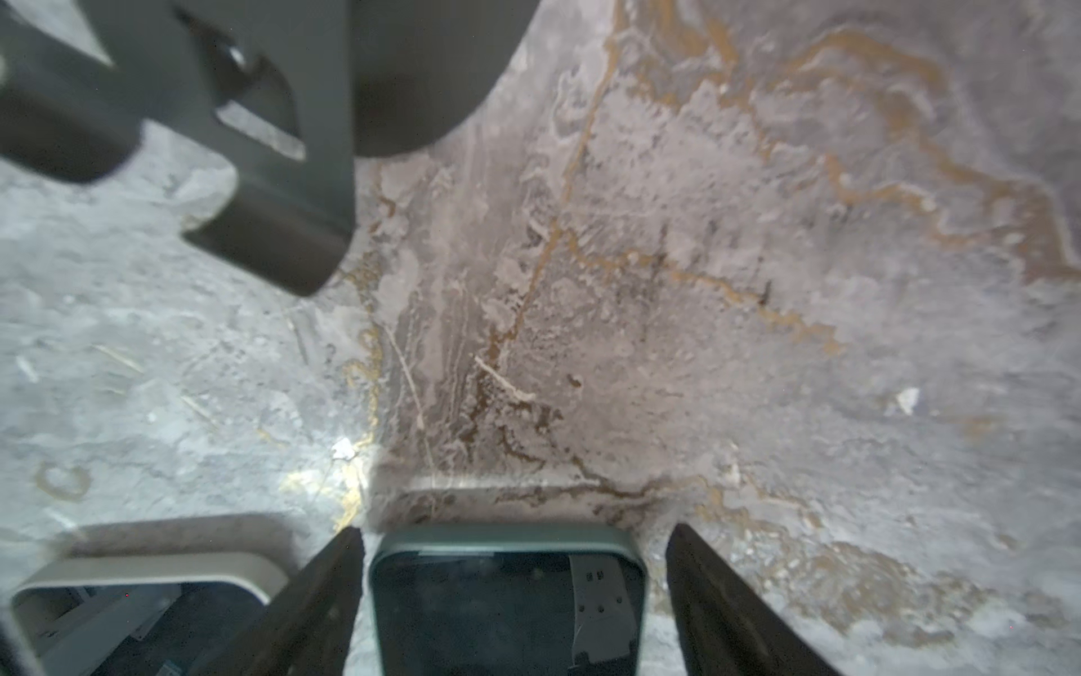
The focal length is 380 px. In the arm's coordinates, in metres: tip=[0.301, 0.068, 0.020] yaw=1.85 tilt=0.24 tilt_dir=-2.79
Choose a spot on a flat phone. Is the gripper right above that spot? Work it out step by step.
Flat phone: pixel (508, 609)
Where the gripper would land: (509, 545)
Error right in the picture ~ 0.000 m
Error up in the picture ~ -0.017 m
Picture right, in the arm's axes = (cos(yaw), sin(yaw)) = (cos(1.85), sin(1.85)) = (-0.276, 0.961)
Picture up, in the arm's axes = (-sin(yaw), cos(yaw)) = (-0.961, -0.276)
Move = error right * picture right + error up * picture up = 0.000 * (-0.276, 0.961) + (-0.017) * (-0.961, -0.276) = (0.016, 0.005) m
Target = tip + move = (0.301, 0.068) + (0.016, 0.005) = (0.317, 0.073) m
Length of the move = sqrt(0.016**2 + 0.005**2) = 0.017 m
Lined up (within 0.02 m)? 0.017 < 0.02, so yes
